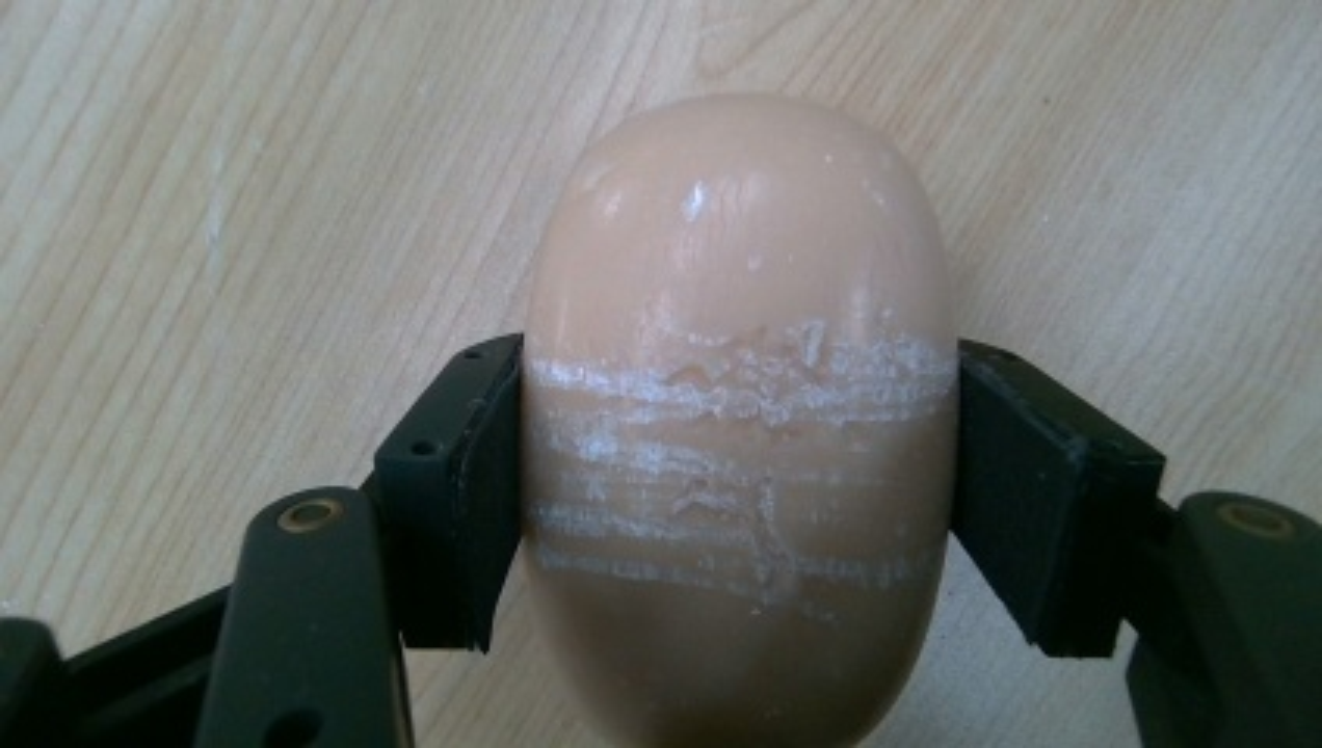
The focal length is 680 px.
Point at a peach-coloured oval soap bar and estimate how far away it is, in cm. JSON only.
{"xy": [740, 366], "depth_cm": 7.3}
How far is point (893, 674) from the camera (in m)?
0.079
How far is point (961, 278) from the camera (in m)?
0.107
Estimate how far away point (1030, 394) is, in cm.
7.6
